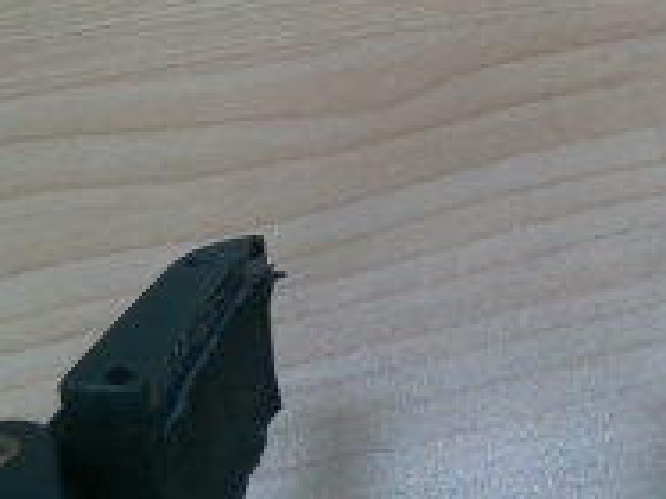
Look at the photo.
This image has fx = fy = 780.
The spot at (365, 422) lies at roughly 13.0 centimetres from the camera.
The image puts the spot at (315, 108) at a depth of 16.3 centimetres.
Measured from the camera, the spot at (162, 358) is 7.5 centimetres away.
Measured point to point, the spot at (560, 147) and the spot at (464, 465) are 6.4 centimetres apart.
